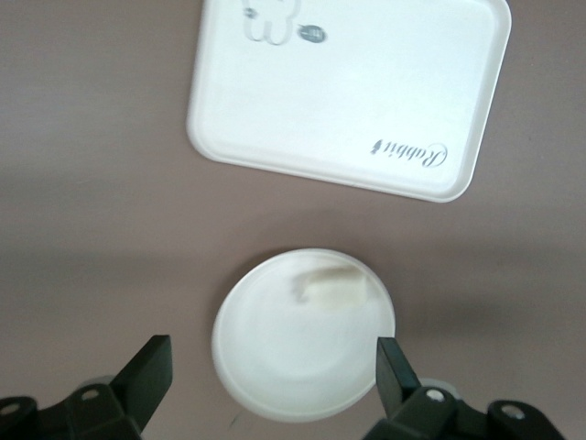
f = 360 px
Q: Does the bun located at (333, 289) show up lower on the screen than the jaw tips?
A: no
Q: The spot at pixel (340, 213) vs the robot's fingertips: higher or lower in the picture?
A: higher
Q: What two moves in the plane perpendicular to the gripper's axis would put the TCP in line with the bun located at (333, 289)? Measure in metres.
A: 0.052 metres to the right, then 0.031 metres down
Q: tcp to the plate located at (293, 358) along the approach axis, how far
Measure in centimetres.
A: 23.6 centimetres
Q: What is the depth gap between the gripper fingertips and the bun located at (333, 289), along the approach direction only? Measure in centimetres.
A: 23.2 centimetres
